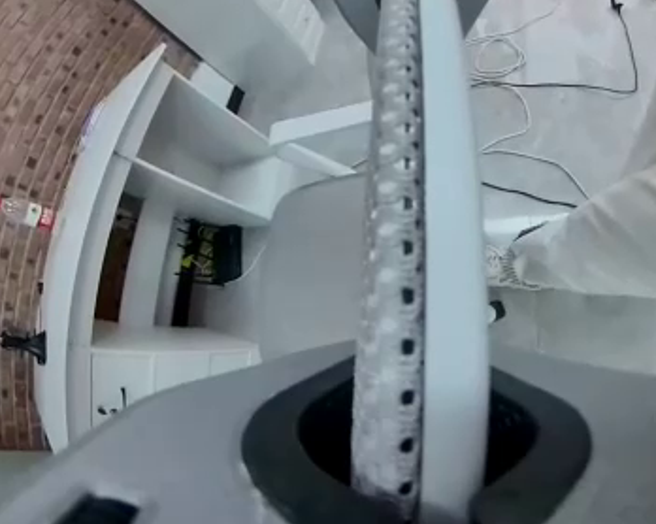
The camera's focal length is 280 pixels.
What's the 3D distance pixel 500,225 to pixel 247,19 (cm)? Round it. 150 cm
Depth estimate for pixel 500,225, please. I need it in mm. 744 mm
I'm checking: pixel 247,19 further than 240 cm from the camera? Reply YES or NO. NO
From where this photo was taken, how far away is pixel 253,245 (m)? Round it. 1.36 m
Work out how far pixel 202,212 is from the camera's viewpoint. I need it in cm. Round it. 123 cm
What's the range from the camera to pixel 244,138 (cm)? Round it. 114 cm
